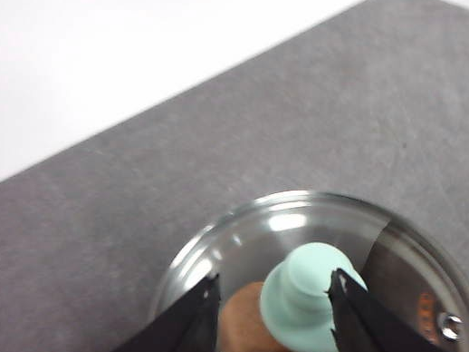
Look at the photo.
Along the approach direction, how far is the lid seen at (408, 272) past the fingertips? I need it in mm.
86 mm ahead.
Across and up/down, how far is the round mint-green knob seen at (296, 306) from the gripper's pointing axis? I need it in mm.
Move 8 mm right and 38 mm down.
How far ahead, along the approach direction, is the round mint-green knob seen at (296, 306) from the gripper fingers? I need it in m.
0.039 m.
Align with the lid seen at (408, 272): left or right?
I'd say right.
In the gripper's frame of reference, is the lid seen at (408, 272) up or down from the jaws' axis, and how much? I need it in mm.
It's 51 mm down.
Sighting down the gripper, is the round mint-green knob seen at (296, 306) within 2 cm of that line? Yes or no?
no
